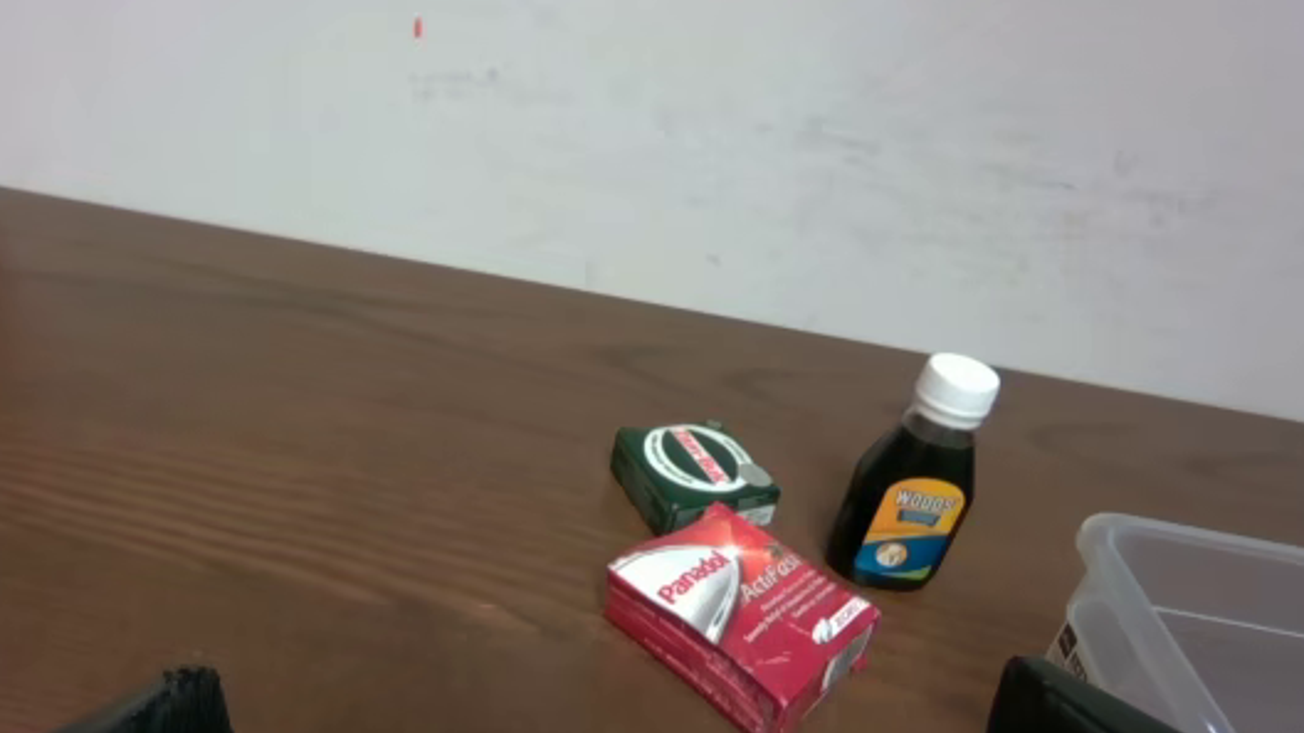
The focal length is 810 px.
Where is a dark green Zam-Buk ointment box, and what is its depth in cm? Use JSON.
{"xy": [687, 470], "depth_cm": 38.8}
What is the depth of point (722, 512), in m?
0.353
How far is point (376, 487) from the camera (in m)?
0.387
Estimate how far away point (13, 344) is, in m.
0.448
